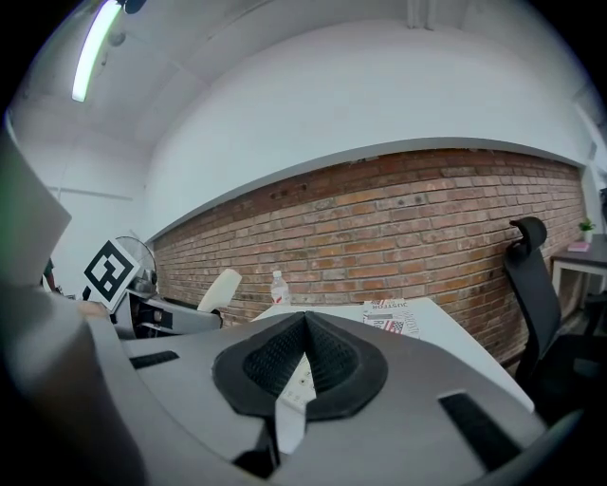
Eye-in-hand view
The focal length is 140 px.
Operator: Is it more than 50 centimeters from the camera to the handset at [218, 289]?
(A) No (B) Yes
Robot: (A) No
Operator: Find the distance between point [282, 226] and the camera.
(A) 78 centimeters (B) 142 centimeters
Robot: (A) 78 centimeters
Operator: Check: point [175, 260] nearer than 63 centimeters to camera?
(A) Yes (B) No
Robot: (B) No
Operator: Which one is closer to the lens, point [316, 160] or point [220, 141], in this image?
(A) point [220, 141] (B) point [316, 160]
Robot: (B) point [316, 160]
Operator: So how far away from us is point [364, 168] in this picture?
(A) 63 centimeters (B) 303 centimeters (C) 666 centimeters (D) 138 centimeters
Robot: (A) 63 centimeters
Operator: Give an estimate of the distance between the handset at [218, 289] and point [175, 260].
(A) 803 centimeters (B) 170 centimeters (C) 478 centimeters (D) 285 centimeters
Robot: (B) 170 centimeters
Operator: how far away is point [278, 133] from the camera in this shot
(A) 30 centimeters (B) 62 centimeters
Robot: (B) 62 centimeters
